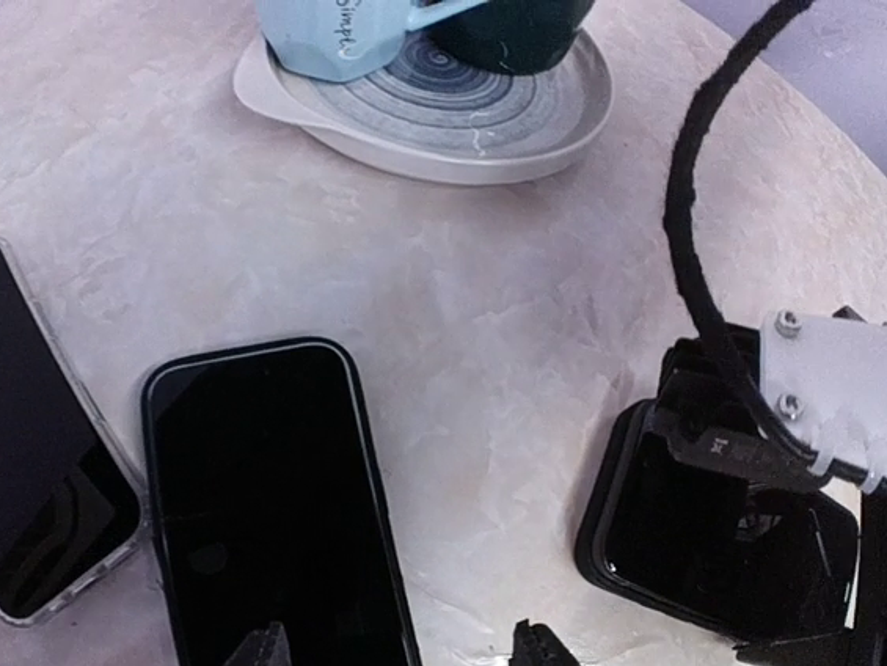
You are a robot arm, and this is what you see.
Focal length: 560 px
**Suppose the gripper slides to the right. Is it moving toward the white saucer at pixel x=430, y=118?
A. No
B. Yes**
B.

**which way from the jaws is the black phone case at pixel x=291, y=341 in the image, right or left?
A. left
B. right**
A.

**Hey, in this wrist-cam shot, is the black phone case at pixel x=291, y=341 down or up from the white saucer at pixel x=430, y=118?
A. up
B. down**
B.

